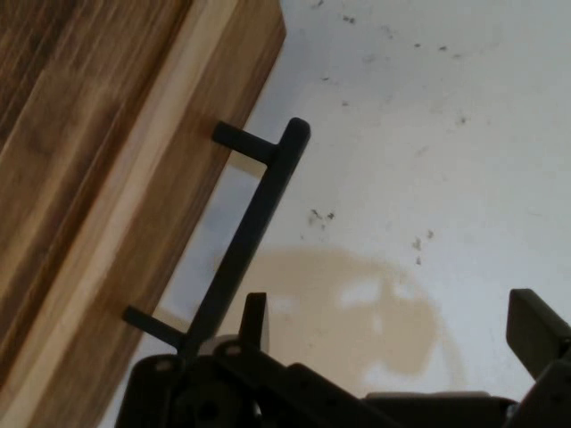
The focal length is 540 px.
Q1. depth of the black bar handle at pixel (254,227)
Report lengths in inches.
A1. 12.7 inches.

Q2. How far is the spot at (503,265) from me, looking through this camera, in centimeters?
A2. 36.9 centimeters.

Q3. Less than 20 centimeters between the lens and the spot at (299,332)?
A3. No.

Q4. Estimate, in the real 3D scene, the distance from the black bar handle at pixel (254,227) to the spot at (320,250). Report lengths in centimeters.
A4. 7.9 centimeters.

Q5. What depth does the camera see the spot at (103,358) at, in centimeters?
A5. 33.2 centimeters.

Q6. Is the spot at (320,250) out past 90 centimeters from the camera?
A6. No.

